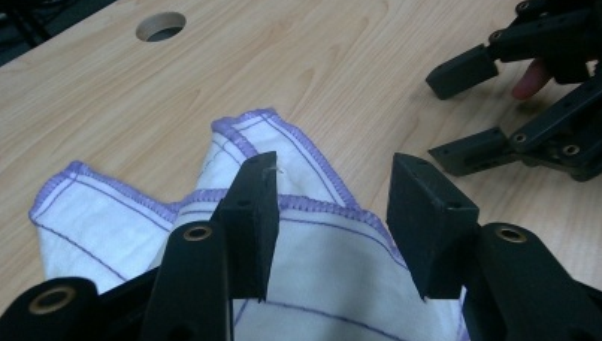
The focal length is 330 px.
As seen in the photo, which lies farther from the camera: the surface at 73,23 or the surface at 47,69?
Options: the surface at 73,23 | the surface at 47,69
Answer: the surface at 73,23
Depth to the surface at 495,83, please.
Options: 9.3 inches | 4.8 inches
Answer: 9.3 inches
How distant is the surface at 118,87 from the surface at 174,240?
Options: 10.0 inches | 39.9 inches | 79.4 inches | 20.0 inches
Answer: 10.0 inches
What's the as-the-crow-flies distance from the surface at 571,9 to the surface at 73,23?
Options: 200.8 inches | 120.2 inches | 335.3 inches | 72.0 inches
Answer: 72.0 inches
